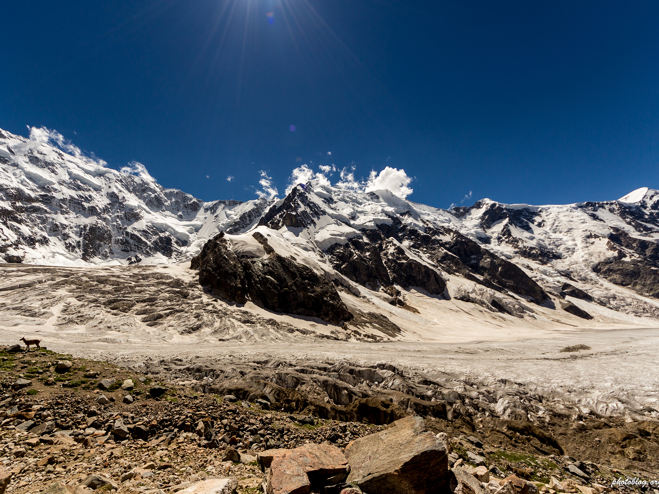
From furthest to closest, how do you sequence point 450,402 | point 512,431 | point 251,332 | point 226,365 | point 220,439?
point 251,332, point 226,365, point 450,402, point 512,431, point 220,439

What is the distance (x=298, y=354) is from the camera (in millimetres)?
37579

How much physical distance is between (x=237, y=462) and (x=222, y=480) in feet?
7.52

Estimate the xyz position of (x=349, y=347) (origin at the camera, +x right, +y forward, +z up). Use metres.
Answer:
(3.35, 51.87, -18.77)

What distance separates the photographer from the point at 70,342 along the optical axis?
122ft

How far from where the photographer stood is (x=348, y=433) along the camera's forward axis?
1254 cm

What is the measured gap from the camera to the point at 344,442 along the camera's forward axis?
37.9 ft

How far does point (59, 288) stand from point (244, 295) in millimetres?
41621

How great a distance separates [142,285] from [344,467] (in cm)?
8242

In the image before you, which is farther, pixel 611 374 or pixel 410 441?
pixel 611 374

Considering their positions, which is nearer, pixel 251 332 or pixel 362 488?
pixel 362 488

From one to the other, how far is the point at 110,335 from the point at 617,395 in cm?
6598

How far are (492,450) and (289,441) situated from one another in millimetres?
9202

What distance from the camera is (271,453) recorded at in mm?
8394

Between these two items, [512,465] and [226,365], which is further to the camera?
[226,365]

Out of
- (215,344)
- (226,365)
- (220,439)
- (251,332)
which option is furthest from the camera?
(251,332)

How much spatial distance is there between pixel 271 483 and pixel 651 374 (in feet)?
164

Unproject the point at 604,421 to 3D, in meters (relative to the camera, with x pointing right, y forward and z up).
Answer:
(19.11, 20.74, -12.37)

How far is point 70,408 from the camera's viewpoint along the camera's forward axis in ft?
34.7

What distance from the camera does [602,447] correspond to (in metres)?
16.7

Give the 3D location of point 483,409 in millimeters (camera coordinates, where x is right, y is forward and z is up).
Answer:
(10817, 20560, -11658)

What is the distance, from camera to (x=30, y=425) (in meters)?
8.97

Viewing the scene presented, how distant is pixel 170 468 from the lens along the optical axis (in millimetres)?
7729
